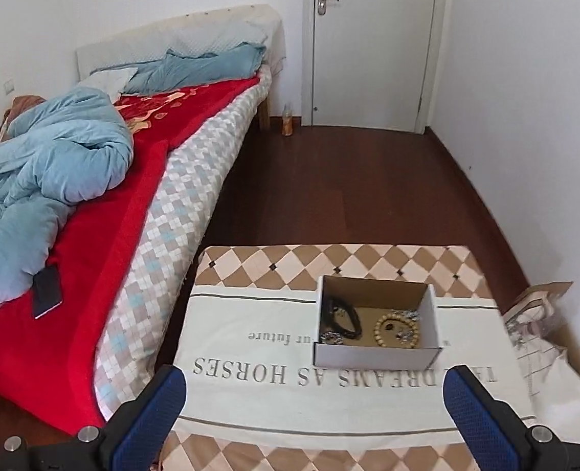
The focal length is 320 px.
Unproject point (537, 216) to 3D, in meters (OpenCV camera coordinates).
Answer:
(0.971, -0.110, 0.959)

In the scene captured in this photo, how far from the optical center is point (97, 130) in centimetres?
71.0

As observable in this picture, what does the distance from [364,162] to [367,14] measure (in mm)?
1060

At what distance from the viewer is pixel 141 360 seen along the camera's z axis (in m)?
0.462

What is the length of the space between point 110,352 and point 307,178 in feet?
4.612

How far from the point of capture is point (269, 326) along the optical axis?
19.48 inches

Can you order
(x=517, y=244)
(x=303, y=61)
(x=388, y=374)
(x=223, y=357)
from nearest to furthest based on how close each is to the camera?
(x=388, y=374) → (x=223, y=357) → (x=517, y=244) → (x=303, y=61)

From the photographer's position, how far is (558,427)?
1.516 feet

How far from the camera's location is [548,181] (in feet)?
2.895

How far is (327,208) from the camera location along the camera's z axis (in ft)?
4.851

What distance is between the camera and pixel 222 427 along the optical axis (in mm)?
366

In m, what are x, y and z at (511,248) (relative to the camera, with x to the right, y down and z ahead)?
(0.983, 0.030, 1.148)

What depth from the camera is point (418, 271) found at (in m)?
0.572

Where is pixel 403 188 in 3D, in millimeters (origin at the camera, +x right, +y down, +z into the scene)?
(611, -264, 1618)

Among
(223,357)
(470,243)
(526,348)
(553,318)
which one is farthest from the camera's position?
(470,243)

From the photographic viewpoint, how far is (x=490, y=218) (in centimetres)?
133.0

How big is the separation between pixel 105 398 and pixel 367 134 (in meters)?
2.209

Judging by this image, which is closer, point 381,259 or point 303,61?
point 381,259

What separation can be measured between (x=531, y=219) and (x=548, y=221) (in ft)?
0.362

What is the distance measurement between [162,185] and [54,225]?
0.303m

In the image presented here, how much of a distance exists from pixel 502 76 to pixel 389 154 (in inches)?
36.37

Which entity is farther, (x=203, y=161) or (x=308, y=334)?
(x=203, y=161)

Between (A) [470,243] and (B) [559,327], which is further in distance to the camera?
(A) [470,243]
